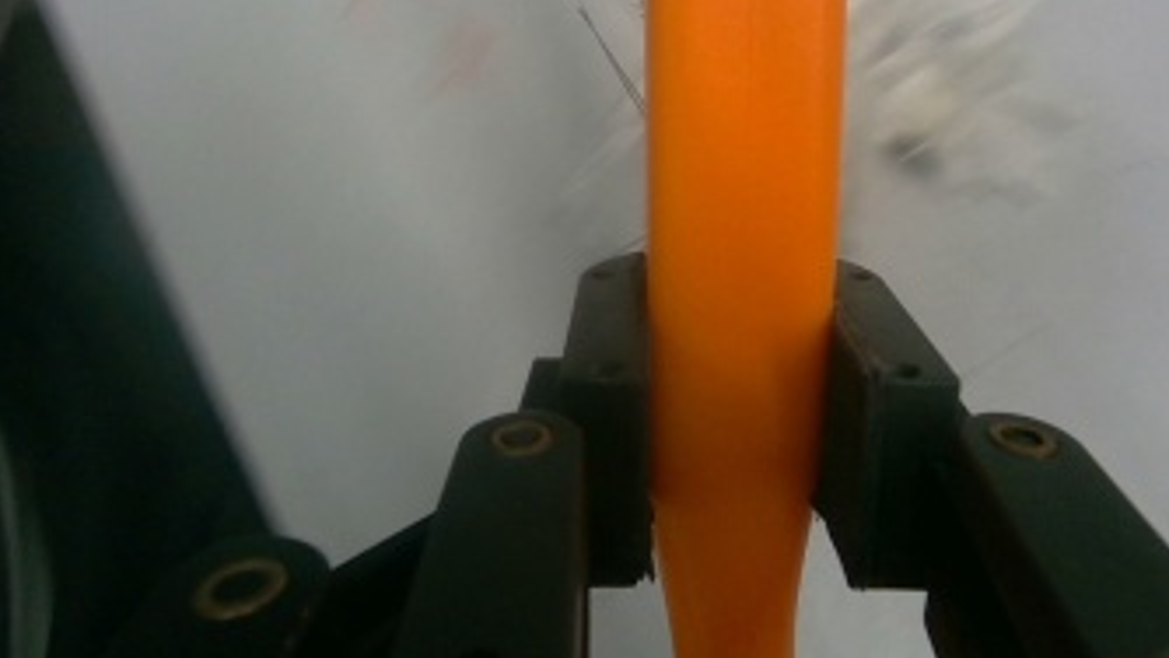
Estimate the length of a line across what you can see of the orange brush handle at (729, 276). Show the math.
True size: about 2.1 cm
Edges: (652, 276), (831, 276)
Size in pixels = 831 - 652 = 179 px
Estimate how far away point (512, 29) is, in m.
0.227
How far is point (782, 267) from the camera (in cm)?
8.6
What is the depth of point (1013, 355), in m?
0.199
